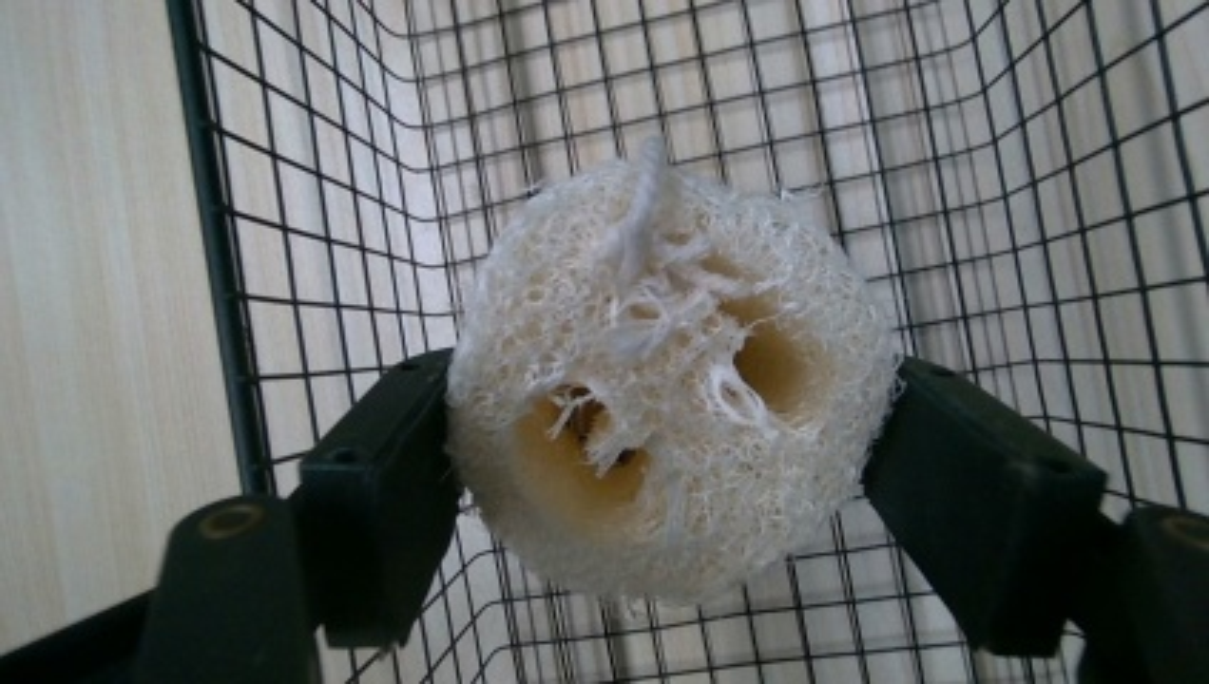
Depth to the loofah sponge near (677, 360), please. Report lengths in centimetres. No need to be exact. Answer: The distance between the lens and the loofah sponge near (677, 360) is 8 cm.
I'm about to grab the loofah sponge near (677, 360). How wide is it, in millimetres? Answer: In reality, the loofah sponge near (677, 360) is 56 mm wide.
